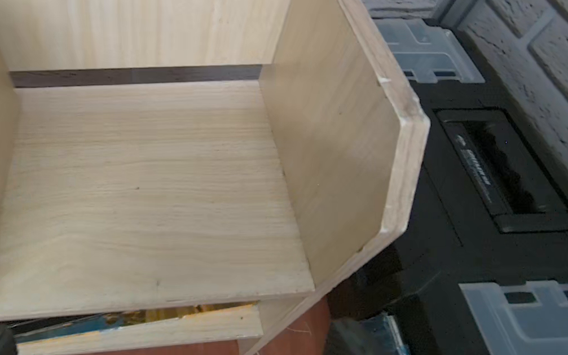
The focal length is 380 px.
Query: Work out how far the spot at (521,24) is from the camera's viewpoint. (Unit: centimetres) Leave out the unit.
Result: 50.9
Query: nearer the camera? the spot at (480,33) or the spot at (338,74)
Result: spot at (338,74)
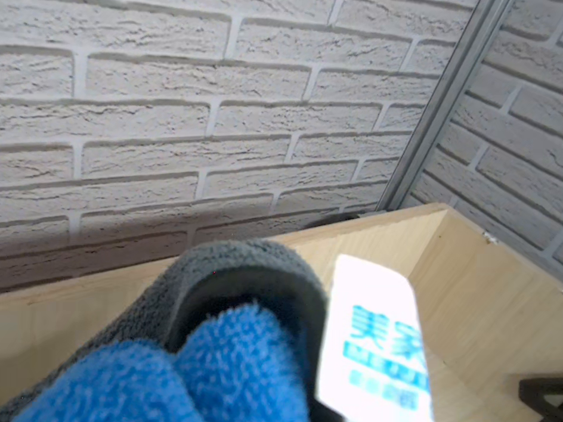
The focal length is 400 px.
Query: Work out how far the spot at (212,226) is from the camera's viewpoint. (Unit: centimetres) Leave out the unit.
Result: 61.5
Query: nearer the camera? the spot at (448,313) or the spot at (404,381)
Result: spot at (404,381)
